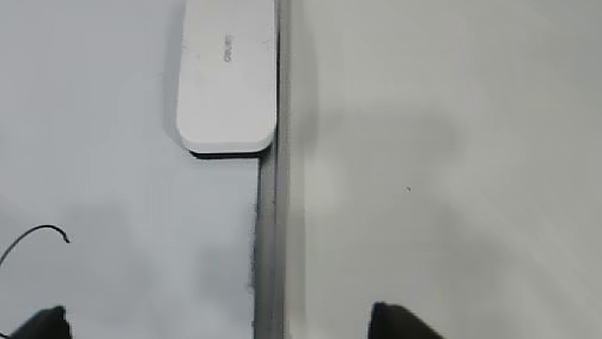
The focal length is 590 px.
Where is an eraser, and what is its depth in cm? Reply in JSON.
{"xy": [225, 72], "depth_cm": 36.0}
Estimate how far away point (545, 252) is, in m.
0.336
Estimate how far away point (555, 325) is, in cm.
31.5
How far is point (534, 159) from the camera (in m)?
0.366
